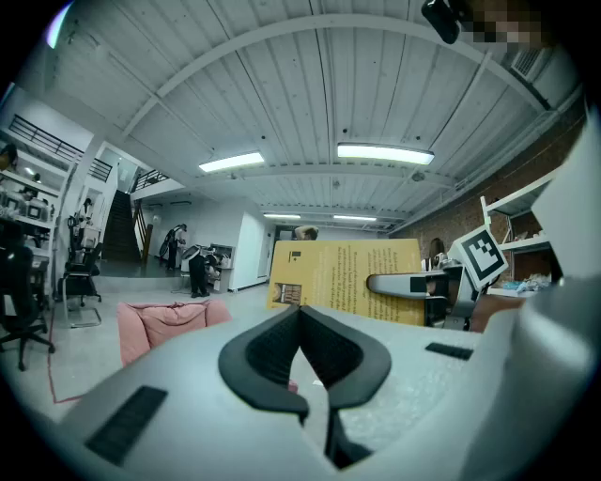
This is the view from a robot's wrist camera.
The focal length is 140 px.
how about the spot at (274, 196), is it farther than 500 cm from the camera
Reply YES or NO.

NO.

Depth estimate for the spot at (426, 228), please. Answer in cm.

280.1 cm from the camera.

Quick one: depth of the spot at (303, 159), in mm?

The camera is 2265 mm from the spot at (303, 159).

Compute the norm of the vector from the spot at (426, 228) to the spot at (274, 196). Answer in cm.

Looks like 415.3 cm.

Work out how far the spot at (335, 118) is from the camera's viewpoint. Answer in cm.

About 139.5 cm from the camera.

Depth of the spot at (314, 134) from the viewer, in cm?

The spot at (314, 134) sits about 170.7 cm away.

